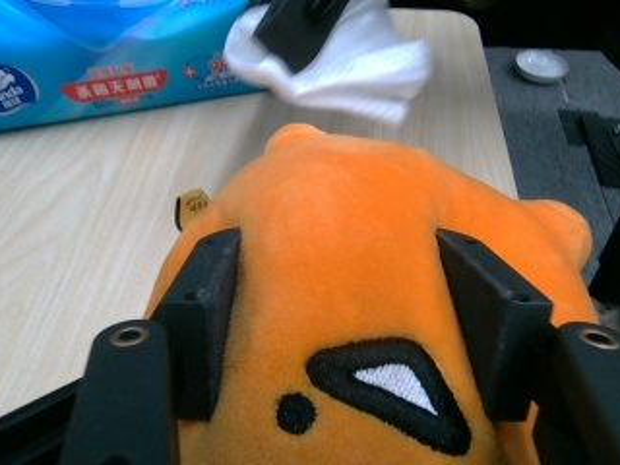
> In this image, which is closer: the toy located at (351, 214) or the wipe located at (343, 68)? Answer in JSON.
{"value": "toy"}
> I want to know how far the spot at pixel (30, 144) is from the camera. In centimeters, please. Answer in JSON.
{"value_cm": 25.3}
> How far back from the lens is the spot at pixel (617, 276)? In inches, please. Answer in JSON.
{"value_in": 13.6}
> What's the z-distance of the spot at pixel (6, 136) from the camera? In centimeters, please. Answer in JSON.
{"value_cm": 25.8}
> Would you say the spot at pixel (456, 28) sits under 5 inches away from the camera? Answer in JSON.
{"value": false}
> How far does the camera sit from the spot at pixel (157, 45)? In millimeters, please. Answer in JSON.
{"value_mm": 237}
